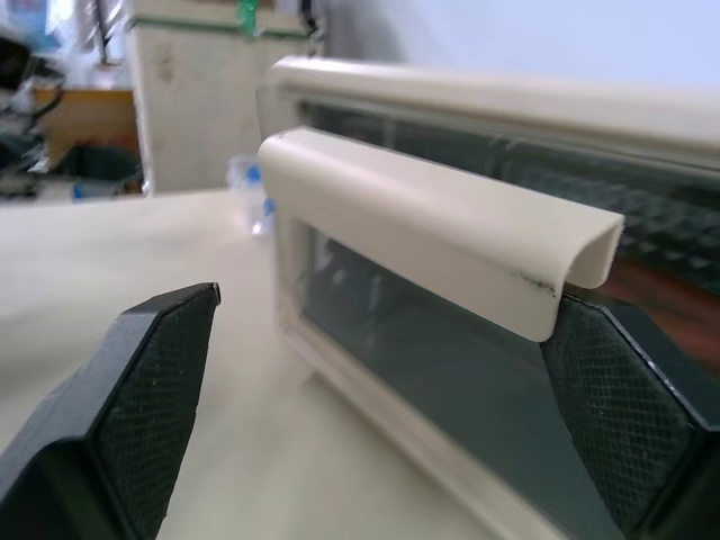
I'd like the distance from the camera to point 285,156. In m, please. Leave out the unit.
0.162
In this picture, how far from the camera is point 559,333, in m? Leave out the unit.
0.086
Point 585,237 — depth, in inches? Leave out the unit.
3.4
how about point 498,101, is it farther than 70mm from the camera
yes
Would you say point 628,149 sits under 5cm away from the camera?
no
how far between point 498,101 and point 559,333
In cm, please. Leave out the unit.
7.8
